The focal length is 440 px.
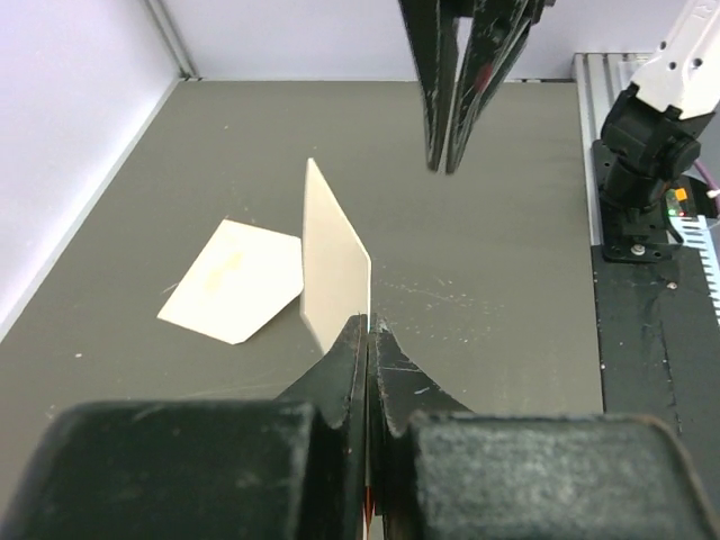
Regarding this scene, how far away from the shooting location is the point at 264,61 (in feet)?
2.773

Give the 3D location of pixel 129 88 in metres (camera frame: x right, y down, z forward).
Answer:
(-0.411, -0.318, 0.759)

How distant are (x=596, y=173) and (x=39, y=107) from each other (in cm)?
76.5

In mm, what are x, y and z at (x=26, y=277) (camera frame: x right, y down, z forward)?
(-470, 9, 602)

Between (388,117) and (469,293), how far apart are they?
1.116 ft

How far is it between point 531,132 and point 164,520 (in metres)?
0.694

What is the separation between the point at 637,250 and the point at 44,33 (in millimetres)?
822

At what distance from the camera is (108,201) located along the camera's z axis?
672 mm

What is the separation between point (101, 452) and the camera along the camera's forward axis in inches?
1.36

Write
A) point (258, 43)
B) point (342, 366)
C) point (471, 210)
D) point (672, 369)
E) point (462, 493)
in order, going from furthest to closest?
point (258, 43) → point (471, 210) → point (672, 369) → point (342, 366) → point (462, 493)

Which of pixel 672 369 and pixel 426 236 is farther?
pixel 426 236

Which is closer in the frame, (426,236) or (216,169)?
(426,236)

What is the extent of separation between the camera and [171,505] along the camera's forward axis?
3.2 cm

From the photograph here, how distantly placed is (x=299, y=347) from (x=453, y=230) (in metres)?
0.239

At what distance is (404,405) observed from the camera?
0.075 m

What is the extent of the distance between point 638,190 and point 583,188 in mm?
80

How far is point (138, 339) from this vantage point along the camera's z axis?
527mm

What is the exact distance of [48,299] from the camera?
0.580 metres

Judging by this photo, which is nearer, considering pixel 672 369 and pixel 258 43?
pixel 672 369

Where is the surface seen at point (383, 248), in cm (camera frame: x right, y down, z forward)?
(2.2, -2.8, 55.6)

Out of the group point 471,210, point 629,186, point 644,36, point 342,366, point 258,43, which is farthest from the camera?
point 258,43

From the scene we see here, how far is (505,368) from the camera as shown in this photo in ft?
1.479

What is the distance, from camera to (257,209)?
24.45 inches
